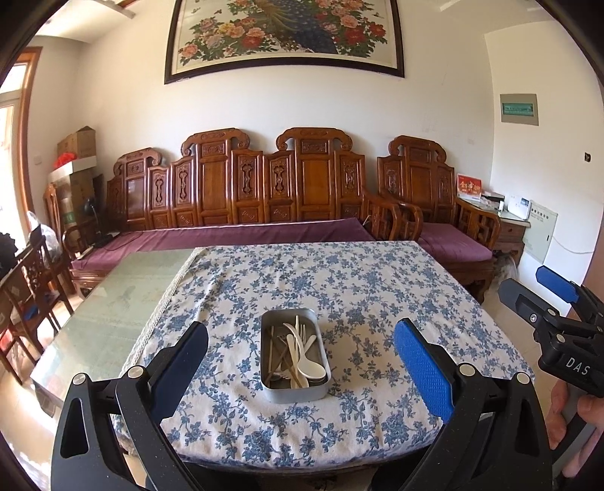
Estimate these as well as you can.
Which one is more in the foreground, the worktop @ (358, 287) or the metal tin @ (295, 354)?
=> The metal tin.
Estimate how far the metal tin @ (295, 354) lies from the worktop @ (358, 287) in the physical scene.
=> 33 centimetres.
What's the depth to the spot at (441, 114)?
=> 136 centimetres.
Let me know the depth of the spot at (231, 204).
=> 153 centimetres.
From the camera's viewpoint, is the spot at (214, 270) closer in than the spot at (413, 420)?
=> Nope.
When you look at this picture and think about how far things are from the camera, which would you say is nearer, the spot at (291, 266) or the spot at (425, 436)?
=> The spot at (425, 436).
